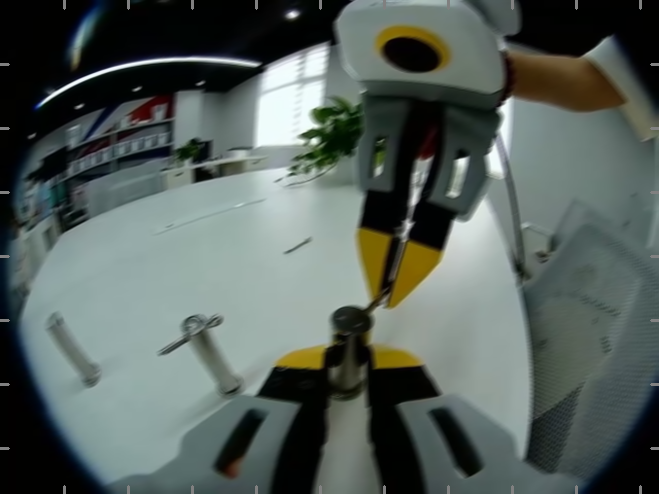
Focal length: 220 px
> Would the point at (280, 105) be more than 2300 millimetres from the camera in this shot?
Yes.
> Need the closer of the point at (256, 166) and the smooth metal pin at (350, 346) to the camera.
smooth metal pin at (350, 346)
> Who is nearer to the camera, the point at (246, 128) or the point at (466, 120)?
point at (466, 120)
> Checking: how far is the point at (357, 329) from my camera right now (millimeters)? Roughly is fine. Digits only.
90
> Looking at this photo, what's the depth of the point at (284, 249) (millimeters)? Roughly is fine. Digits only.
293
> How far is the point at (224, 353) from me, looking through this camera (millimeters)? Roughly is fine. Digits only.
134
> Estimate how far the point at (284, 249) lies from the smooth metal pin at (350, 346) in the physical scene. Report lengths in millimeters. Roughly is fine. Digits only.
223
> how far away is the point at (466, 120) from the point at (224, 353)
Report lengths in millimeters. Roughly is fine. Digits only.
210
